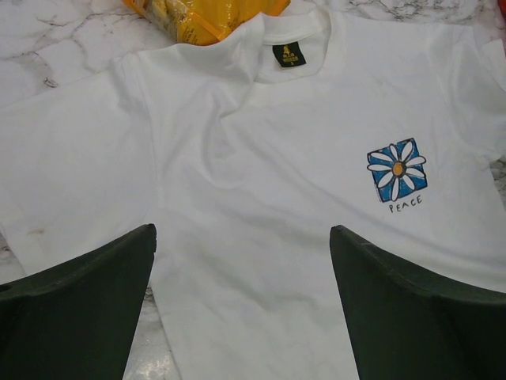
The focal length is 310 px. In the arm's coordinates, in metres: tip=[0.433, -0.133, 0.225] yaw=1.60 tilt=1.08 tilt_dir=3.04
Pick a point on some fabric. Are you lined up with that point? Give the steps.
Fabric: pixel (247, 154)
Spot straight below the gripper: (208, 245)
Offset right in the picture ≈ 0.042 m
Offset up in the picture ≈ 0.104 m
Picture right, in the arm's axes = (cos(yaw), sin(yaw)) = (cos(1.60), sin(1.60)) = (-0.029, 1.000)
Picture up, in the arm's axes = (-sin(yaw), cos(yaw)) = (-1.000, -0.029)
Move = offset right * picture right + offset up * picture up = 0.042 * (-0.029, 1.000) + 0.104 * (-1.000, -0.029) = (-0.105, 0.039) m
Goal = tip + move = (0.433, -0.133) + (-0.105, 0.039) = (0.328, -0.094) m
Length of the move = sqrt((-0.105)^2 + 0.039^2) = 0.112 m
Lined up (within 0.02 m)? 0.112 >= 0.02, so no
